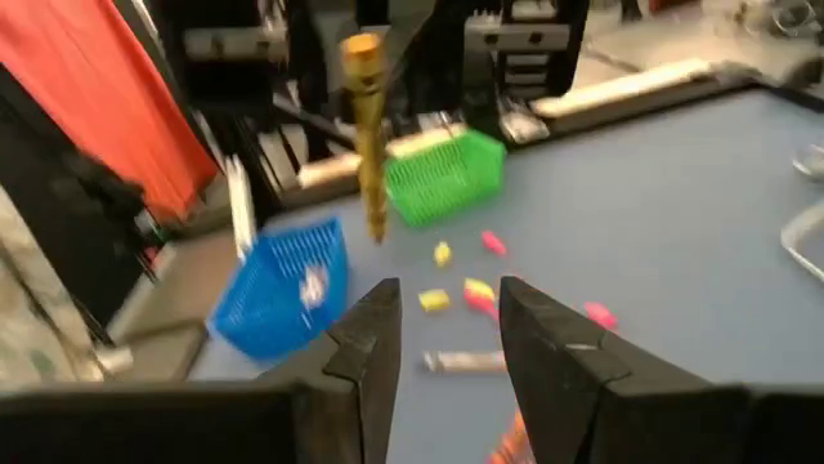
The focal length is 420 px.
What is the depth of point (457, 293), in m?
0.39
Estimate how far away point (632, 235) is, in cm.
39.3
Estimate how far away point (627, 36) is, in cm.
396.6
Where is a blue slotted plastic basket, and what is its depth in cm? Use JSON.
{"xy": [262, 317], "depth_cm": 35.5}
